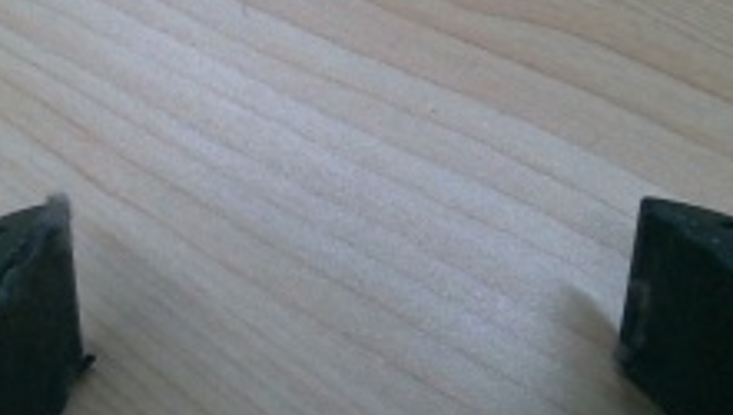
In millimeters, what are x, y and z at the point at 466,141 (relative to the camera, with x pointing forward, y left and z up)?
(160, -21, 15)

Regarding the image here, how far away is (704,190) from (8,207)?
14.8cm

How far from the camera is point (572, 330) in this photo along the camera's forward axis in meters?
0.147

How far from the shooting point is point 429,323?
0.145 meters

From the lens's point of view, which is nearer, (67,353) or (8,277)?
(8,277)

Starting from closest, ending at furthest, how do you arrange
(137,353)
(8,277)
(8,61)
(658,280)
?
(8,277), (658,280), (137,353), (8,61)

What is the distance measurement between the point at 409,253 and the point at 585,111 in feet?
0.171

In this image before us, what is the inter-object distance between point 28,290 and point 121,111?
0.083 meters

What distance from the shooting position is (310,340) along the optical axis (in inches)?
5.59

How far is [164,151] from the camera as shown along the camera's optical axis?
154 millimetres

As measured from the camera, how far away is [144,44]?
16.3 cm

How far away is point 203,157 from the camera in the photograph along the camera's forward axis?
15.4 cm

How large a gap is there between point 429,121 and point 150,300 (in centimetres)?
7.1

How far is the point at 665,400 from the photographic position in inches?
3.97

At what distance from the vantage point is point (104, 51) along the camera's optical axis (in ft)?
0.532

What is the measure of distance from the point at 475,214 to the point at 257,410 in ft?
0.196

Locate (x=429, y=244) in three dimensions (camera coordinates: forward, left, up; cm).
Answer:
(15.1, -1.2, -0.7)

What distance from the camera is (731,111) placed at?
168 mm

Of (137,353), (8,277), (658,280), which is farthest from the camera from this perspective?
(137,353)

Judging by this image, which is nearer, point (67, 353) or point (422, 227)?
point (67, 353)

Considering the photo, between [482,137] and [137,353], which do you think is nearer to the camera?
[137,353]

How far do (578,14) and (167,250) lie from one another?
0.109 meters

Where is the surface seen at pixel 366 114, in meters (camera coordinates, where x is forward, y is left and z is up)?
(0.161, 0.000, 0.021)
